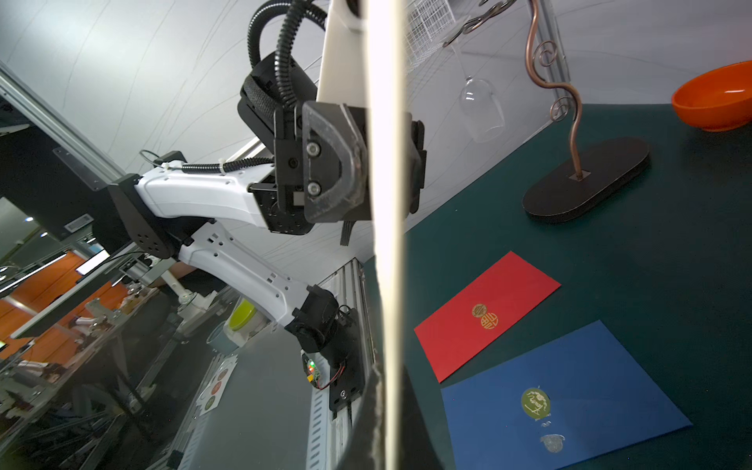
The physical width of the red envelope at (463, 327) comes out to 9.7 centimetres.
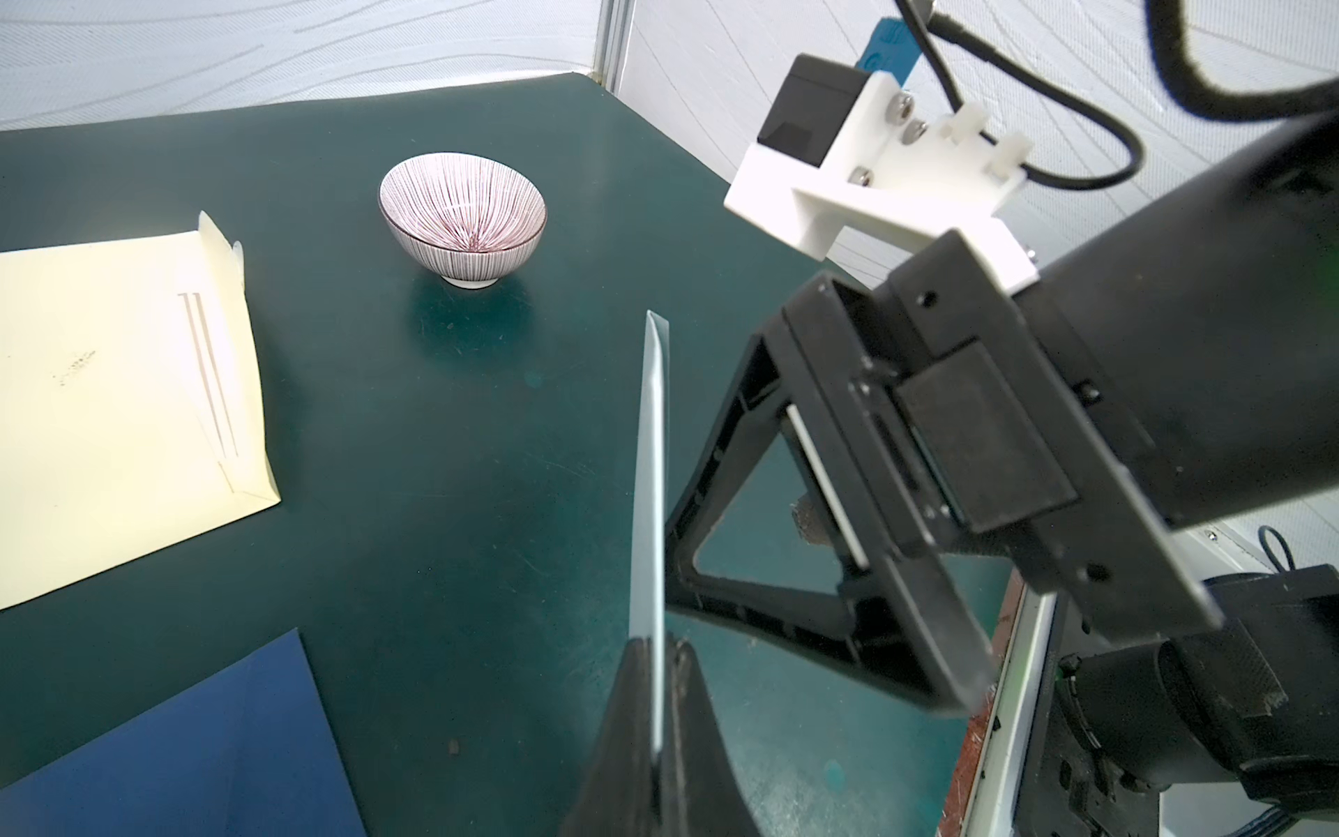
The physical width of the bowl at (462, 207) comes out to 11.4 centimetres.
